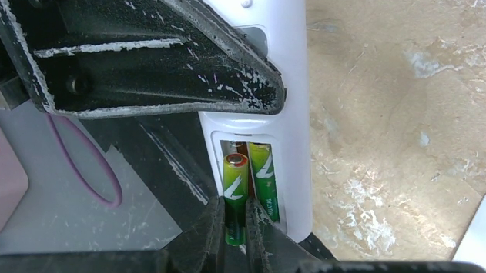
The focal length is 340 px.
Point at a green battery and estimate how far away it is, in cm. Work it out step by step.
Position in the image: (236, 161)
Edge pixels: (236, 153), (236, 245)
Apparent span = 245 - 153 = 92 px
Real span ≈ 3.8 cm
Depth = focal length * real span / apparent span = 340 * 3.8 / 92 = 14.0 cm
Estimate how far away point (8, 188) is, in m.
0.446
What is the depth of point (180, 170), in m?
0.322
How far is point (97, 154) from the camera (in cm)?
38.1
